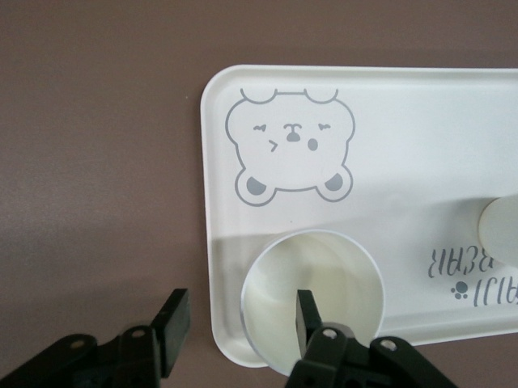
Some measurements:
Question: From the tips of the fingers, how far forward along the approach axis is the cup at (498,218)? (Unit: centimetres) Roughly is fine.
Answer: Around 9cm forward.

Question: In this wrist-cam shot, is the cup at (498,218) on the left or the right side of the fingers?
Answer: Right, judging by the image.

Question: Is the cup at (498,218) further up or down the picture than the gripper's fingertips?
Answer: The cup at (498,218) is further up in the picture.

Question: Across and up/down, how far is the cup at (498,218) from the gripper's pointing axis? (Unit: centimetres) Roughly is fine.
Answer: Go 20cm right and 4cm up.

